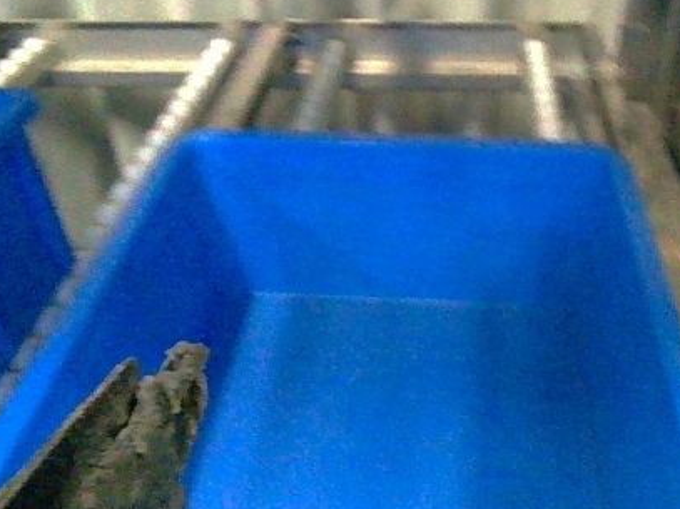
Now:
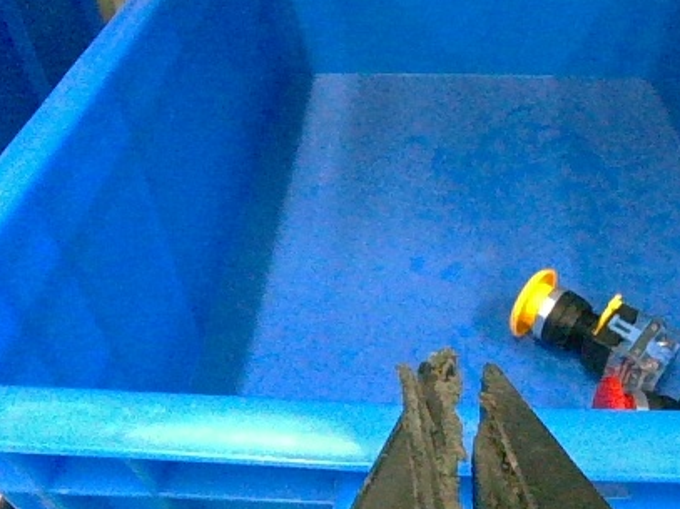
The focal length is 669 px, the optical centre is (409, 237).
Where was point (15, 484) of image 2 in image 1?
out of view
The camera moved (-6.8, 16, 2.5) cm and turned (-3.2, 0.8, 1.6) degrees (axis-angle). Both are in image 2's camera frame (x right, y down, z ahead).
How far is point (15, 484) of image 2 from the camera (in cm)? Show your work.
In image 1: out of view, so can't triangulate
Estimated depth ≈ 15.4 cm
